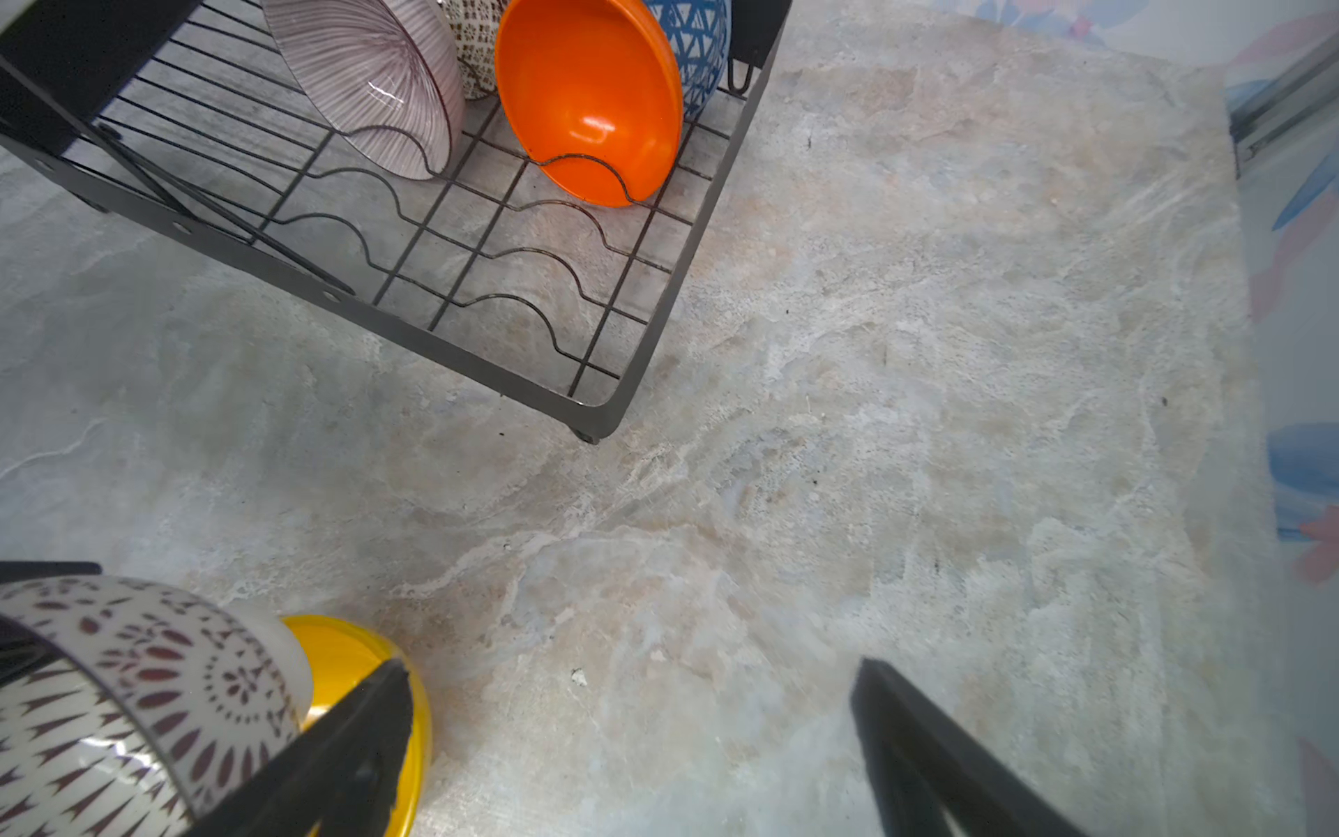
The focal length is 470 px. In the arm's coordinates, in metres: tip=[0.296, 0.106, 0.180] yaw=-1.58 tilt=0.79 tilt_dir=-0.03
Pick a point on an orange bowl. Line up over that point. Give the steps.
Orange bowl: at (588, 71)
Where the gripper would land: (622, 623)
Gap right in the picture ≈ -0.020 m
Gap up in the picture ≈ 0.279 m
Picture right, in the arm's axes = (cos(yaw), sin(yaw)) = (cos(-1.58), sin(-1.58)) = (-0.009, -1.000)
Picture up, in the arm's axes = (-sin(yaw), cos(yaw)) = (1.000, -0.009)
Move = gap right × picture right + gap up × picture up = -0.020 × (-0.009, -1.000) + 0.279 × (1.000, -0.009) = (0.279, 0.017) m
Goal = tip + move = (0.296, 0.106) + (0.279, 0.017) = (0.575, 0.123) m
Length of the move = √(0.279² + 0.017²) = 0.280 m
Already lined up (within 0.02 m)? 0.280 ≥ 0.02, so no
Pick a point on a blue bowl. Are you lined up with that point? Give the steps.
Blue bowl: at (690, 42)
Where the gripper would land: (622, 623)
Gap right in the picture ≈ 0.037 m
Gap up in the picture ≈ 0.282 m
Picture right, in the arm's axes = (cos(yaw), sin(yaw)) = (cos(-1.58), sin(-1.58)) = (-0.009, -1.000)
Picture up, in the arm's axes = (-sin(yaw), cos(yaw)) = (1.000, -0.009)
Move = gap right × picture right + gap up × picture up = 0.037 × (-0.009, -1.000) + 0.282 × (1.000, -0.009) = (0.282, -0.040) m
Goal = tip + move = (0.296, 0.106) + (0.282, -0.040) = (0.578, 0.066) m
Length of the move = √(0.282² + (-0.040)²) = 0.285 m
Lined up (within 0.02 m)? 0.285 ≥ 0.02, so no
